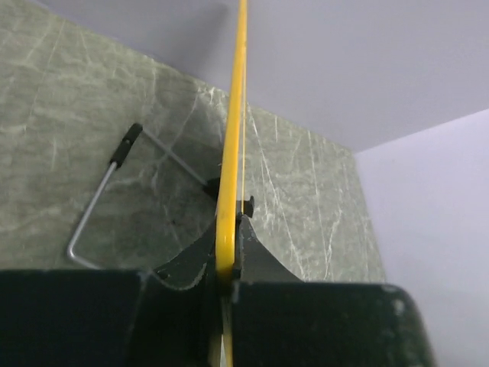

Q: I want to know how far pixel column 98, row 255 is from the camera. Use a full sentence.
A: Measured from the camera, pixel column 98, row 255 is 24.3 centimeters away.
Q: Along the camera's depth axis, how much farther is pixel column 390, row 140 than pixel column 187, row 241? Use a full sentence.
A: Relative to the camera, pixel column 390, row 140 is deeper than pixel column 187, row 241 by 61.0 centimeters.
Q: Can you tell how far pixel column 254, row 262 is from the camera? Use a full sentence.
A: The image puts pixel column 254, row 262 at a depth of 8.6 centimeters.
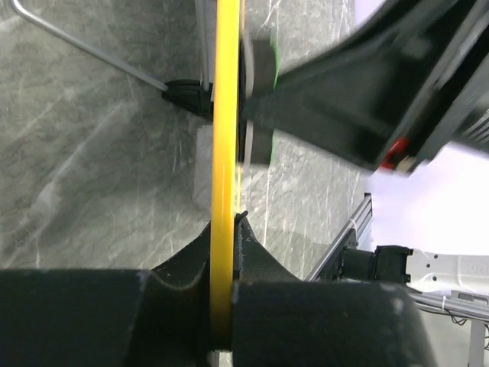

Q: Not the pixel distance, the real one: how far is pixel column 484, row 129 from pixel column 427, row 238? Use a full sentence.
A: Pixel column 427, row 238 lies at a distance from pixel column 484, row 129 of about 75.0 centimeters.
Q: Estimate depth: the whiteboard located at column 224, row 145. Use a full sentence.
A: Along the camera's viewing axis, the whiteboard located at column 224, row 145 is 8.0 centimeters out.
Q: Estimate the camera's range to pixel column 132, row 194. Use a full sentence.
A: In camera coordinates, pixel column 132, row 194 has a depth of 22.8 centimeters.
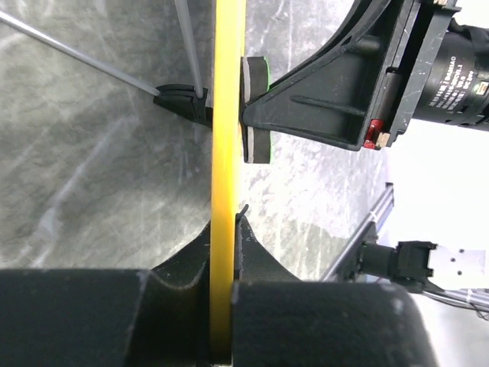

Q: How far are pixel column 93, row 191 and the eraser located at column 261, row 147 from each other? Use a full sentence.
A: The eraser located at column 261, row 147 lies at a distance from pixel column 93, row 191 of about 11.6 centimeters.
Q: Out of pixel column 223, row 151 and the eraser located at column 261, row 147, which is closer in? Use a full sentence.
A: Of pixel column 223, row 151 and the eraser located at column 261, row 147, the shallower in depth is pixel column 223, row 151.
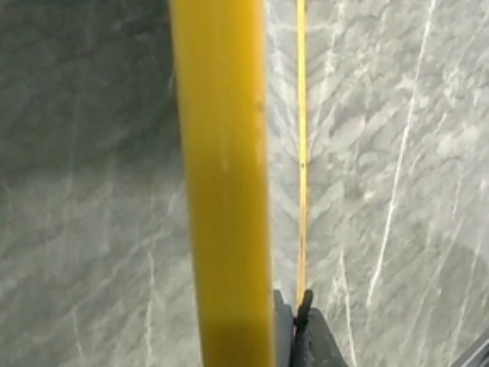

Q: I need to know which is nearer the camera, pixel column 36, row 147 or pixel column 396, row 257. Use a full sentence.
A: Depth-wise, of pixel column 36, row 147 and pixel column 396, row 257, the nearer is pixel column 36, row 147.
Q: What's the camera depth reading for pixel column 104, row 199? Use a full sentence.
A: Relative to the camera, pixel column 104, row 199 sits at a depth of 22.7 centimeters.
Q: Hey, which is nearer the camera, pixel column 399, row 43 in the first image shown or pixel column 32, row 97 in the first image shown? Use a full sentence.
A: In the depth comparison of pixel column 399, row 43 in the first image shown and pixel column 32, row 97 in the first image shown, the closer one is pixel column 32, row 97 in the first image shown.
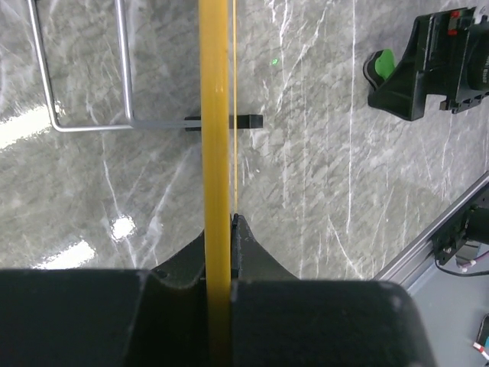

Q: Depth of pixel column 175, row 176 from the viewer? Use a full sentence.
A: Along the camera's viewing axis, pixel column 175, row 176 is 28.5 centimeters out.
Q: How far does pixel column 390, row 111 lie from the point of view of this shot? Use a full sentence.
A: Pixel column 390, row 111 lies at roughly 35.3 centimeters from the camera.
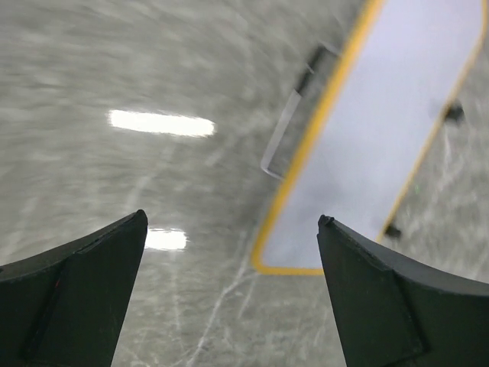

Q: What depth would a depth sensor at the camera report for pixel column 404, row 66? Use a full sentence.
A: Pixel column 404, row 66 appears at a camera distance of 33.8 centimeters.
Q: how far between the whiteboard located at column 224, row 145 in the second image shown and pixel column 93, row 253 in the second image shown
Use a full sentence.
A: As the crow flies, the whiteboard located at column 224, row 145 in the second image shown to pixel column 93, row 253 in the second image shown is 16.9 centimeters.
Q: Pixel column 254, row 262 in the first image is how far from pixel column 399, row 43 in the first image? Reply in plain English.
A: Straight-line distance, pixel column 399, row 43 in the first image to pixel column 254, row 262 in the first image: 46.1 centimeters.
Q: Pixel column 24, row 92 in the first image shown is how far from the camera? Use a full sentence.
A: The distance from the camera to pixel column 24, row 92 in the first image shown is 23.1 centimeters.
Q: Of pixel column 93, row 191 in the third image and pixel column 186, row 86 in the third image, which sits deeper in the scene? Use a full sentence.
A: Ranking pixel column 93, row 191 in the third image and pixel column 186, row 86 in the third image by depth, the farther comes out as pixel column 186, row 86 in the third image.
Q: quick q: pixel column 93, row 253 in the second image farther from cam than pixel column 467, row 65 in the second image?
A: yep
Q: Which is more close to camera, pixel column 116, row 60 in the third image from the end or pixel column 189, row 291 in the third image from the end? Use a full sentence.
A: Between pixel column 116, row 60 in the third image from the end and pixel column 189, row 291 in the third image from the end, the one more in the foreground is pixel column 116, row 60 in the third image from the end.
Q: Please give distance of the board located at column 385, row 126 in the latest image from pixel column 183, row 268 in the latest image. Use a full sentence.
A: In the real scene, the board located at column 385, row 126 in the latest image and pixel column 183, row 268 in the latest image are separated by 28.5 centimeters, point to point.
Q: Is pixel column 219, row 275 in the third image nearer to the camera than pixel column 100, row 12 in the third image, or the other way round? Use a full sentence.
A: Of pixel column 100, row 12 in the third image and pixel column 219, row 275 in the third image, the shallower in depth is pixel column 219, row 275 in the third image.
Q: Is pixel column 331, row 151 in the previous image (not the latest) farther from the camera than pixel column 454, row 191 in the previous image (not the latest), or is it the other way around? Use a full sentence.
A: Between pixel column 331, row 151 in the previous image (not the latest) and pixel column 454, row 191 in the previous image (not the latest), the one lying at greater depth is pixel column 454, row 191 in the previous image (not the latest).
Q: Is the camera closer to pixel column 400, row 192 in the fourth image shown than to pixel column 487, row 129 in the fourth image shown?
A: yep
